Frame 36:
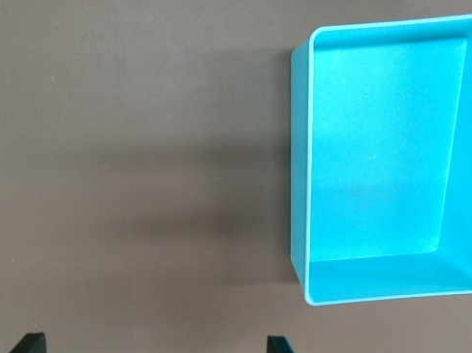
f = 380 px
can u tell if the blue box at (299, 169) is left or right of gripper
Right
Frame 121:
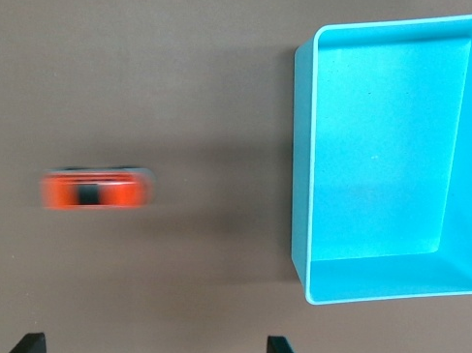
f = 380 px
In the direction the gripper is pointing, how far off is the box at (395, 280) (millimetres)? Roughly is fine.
318 millimeters
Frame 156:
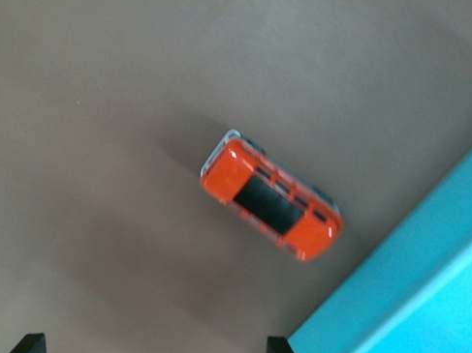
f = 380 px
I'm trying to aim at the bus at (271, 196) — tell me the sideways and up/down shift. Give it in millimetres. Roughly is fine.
Right 78 millimeters and up 55 millimeters
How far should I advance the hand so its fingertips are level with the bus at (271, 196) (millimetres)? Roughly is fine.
126 millimeters
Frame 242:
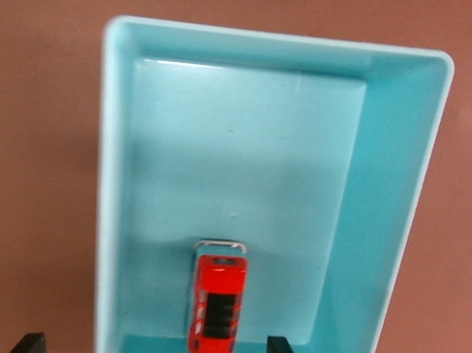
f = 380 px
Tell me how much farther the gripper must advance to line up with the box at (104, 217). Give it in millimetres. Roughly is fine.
140 millimeters
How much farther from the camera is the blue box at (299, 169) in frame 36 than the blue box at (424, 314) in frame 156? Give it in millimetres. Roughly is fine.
125 millimeters
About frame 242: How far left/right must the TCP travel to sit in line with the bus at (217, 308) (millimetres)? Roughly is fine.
Right 43 millimeters
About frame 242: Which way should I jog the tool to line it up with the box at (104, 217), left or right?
Left
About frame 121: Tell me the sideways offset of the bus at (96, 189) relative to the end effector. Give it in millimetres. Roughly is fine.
Left 103 millimeters
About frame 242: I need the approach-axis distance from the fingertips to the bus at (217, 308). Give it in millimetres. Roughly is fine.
180 millimeters
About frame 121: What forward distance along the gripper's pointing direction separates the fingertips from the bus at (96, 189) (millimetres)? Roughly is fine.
344 millimeters
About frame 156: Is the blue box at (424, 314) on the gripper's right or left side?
Right
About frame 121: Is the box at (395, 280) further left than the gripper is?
No
